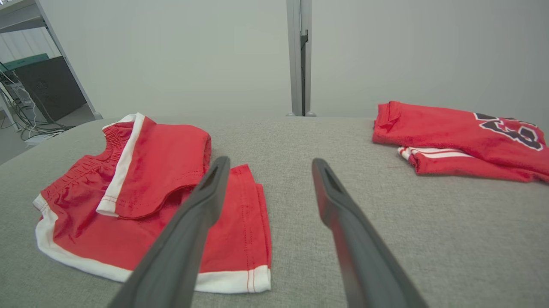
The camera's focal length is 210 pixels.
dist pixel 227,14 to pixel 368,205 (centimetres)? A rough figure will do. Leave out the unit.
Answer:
66
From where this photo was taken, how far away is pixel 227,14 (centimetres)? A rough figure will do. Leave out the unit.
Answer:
61
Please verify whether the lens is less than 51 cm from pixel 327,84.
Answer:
No.
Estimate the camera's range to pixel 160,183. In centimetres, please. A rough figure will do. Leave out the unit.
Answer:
24
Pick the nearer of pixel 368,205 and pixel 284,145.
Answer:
pixel 368,205
